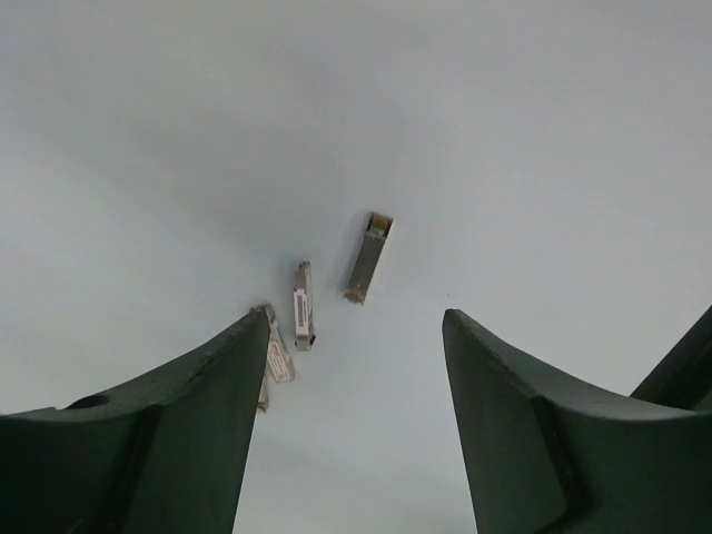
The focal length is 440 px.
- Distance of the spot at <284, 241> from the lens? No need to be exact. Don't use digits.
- twenty-seven centimetres
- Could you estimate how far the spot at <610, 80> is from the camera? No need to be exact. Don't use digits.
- twenty-two centimetres
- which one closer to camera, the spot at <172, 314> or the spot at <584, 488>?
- the spot at <584, 488>
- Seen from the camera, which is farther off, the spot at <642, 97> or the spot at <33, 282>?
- the spot at <33, 282>
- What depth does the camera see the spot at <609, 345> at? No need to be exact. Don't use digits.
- twenty-seven centimetres
